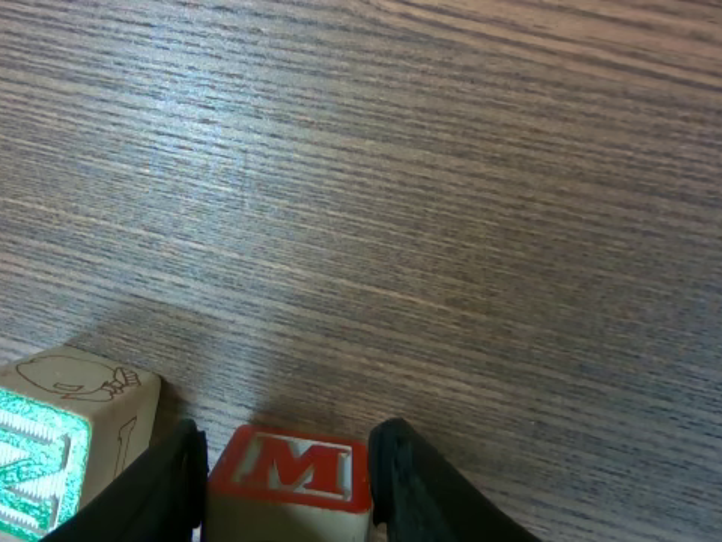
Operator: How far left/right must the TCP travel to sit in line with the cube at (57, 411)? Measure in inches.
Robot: Left 1.8 inches.
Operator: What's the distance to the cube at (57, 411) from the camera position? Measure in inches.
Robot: Around 3.7 inches.
